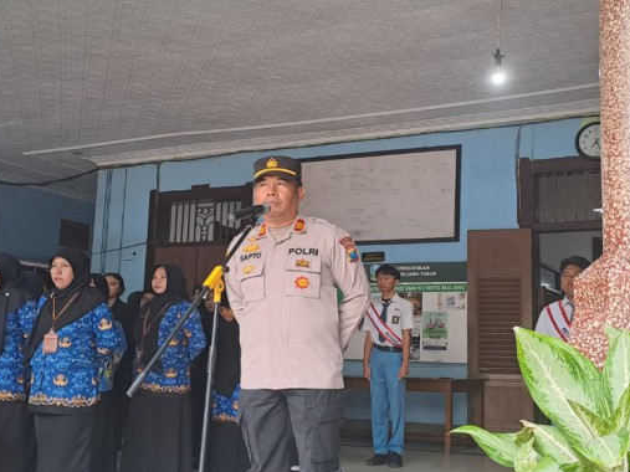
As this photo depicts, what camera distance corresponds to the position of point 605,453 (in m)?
0.88

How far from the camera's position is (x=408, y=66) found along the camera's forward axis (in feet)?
20.4

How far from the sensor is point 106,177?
956 centimetres

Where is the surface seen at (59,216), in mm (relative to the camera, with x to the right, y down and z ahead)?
(-3554, -266, 11017)

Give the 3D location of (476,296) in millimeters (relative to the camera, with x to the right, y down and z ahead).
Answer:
(1470, 549, 7209)

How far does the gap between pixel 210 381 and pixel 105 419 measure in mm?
2575

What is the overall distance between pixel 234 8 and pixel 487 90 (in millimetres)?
2447

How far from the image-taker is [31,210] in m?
10.6

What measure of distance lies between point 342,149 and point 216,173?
157 centimetres

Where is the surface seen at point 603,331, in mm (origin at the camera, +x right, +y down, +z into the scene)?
(584, 193, 1602)

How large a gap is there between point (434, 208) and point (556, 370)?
664 cm

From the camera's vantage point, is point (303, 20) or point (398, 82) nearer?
point (303, 20)

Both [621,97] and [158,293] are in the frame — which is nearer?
[621,97]

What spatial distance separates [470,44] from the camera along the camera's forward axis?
5.75m

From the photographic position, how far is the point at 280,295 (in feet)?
9.32

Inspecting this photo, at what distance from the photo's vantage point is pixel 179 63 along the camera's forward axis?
6.29 meters

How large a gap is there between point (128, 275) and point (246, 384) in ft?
22.1

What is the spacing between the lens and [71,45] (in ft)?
19.6

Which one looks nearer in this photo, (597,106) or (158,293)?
(158,293)

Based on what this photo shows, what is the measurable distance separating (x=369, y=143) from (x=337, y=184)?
522mm

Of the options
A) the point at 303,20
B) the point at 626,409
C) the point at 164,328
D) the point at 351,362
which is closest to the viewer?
the point at 626,409

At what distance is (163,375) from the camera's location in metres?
4.62

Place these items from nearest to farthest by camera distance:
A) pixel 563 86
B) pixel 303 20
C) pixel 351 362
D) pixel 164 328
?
pixel 164 328 < pixel 303 20 < pixel 563 86 < pixel 351 362
